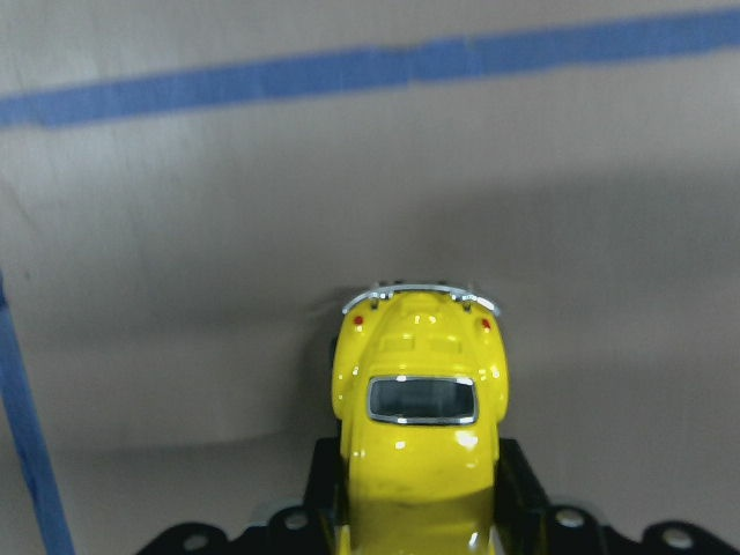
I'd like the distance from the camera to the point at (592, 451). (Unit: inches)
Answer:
It's roughly 6.5 inches from the lens.
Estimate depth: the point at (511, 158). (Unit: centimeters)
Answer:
Roughly 14.5 centimeters.
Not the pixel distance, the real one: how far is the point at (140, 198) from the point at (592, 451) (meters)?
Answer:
Best guess: 0.154 meters.
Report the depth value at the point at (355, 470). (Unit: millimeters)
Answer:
It's about 126 millimeters away.
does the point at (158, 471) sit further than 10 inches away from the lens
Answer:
No
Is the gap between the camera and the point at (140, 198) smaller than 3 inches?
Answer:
No
